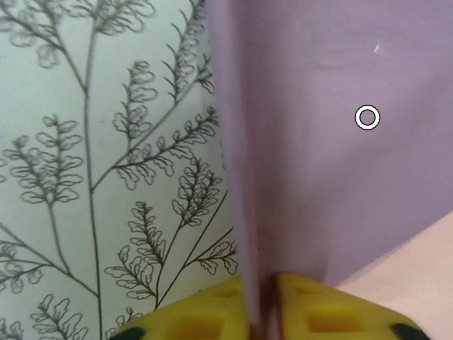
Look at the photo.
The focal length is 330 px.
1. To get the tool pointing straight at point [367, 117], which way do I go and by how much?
right 27 millimetres; up 46 millimetres
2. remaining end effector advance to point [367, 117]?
15 millimetres
